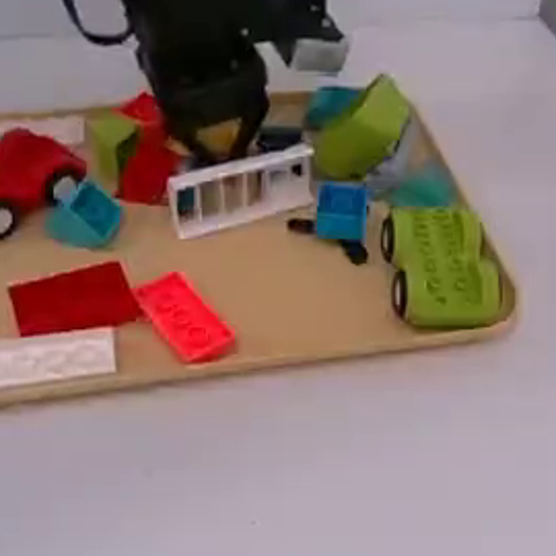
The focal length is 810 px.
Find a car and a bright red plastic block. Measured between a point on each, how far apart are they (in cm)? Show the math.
Car: pixel (31, 169), depth ≈ 52.2 cm
Bright red plastic block: pixel (182, 318), depth ≈ 46.0 cm
Gap across the image ≈ 14.3 cm
Depth gap = 52.2 − 46.0 = 6.2 cm
Total distance = √(gap across the image² + depth gap²) = √(14.3² + 6.2²) = 15.6 cm
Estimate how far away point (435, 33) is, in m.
0.75
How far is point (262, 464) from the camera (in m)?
0.41
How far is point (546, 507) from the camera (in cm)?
40.5
